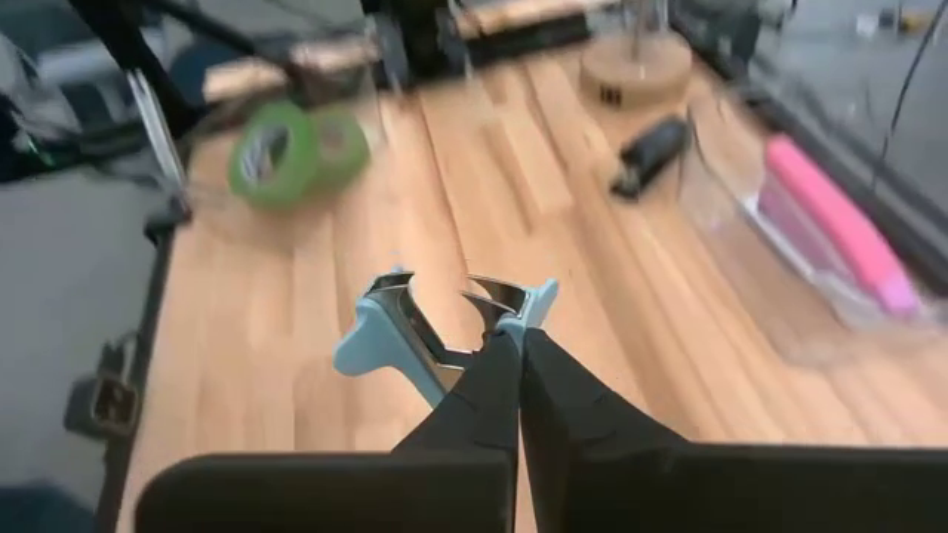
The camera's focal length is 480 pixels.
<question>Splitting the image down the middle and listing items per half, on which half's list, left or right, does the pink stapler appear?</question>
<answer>Right</answer>
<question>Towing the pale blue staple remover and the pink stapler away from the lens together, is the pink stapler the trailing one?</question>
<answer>No</answer>
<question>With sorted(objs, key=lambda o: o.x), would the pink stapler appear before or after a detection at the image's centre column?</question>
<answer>After</answer>
